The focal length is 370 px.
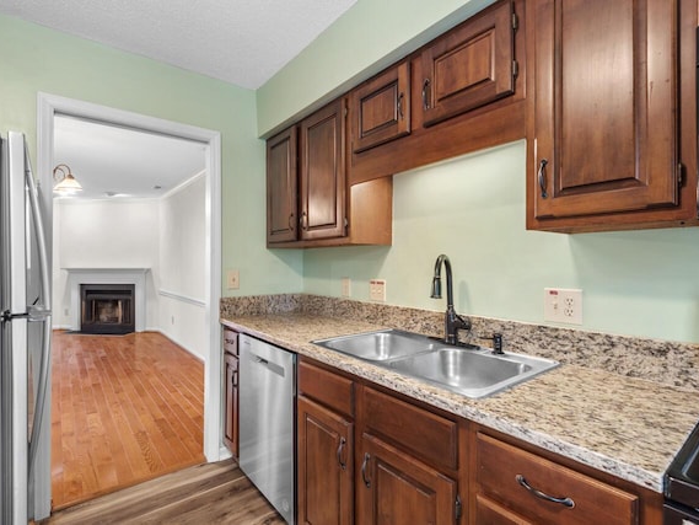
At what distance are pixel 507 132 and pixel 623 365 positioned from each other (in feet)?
2.71

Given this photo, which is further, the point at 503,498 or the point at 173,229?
the point at 173,229

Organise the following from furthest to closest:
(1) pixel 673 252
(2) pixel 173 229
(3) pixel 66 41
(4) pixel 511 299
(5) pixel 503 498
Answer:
(2) pixel 173 229
(3) pixel 66 41
(4) pixel 511 299
(1) pixel 673 252
(5) pixel 503 498

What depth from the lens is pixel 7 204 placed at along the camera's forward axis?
1022mm

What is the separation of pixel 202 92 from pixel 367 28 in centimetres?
121

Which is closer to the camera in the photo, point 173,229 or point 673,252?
point 673,252

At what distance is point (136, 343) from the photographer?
5.60m

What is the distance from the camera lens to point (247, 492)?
2.03 metres

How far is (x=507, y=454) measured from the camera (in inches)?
35.1

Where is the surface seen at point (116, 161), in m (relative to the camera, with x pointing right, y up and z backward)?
(-2.67, 1.15, -4.17)

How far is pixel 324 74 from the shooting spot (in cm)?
192

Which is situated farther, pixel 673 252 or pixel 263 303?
pixel 263 303

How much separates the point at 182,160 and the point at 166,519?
355cm

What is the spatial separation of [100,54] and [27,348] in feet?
5.43

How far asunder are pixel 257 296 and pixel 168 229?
436 centimetres

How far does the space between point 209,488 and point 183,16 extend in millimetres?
2459

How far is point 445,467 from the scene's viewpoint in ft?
3.42

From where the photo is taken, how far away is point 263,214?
8.50 feet

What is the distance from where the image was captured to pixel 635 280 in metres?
1.20

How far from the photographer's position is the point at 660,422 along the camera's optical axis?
0.87 meters

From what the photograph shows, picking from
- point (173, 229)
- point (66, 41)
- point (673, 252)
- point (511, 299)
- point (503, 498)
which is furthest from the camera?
point (173, 229)

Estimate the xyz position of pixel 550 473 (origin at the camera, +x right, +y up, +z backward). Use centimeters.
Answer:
(43, -45, -81)

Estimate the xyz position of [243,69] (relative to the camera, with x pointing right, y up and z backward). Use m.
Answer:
(-0.65, 1.19, -2.28)
